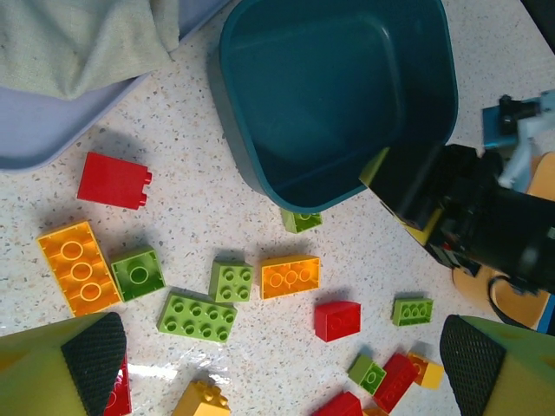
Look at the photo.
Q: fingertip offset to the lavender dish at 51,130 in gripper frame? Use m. left 0.159m; up 0.016m; forward 0.157m
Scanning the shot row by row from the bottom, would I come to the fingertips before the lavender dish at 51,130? yes
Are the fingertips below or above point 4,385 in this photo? above
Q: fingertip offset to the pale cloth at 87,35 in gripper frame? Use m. left 0.128m; up 0.074m; forward 0.173m
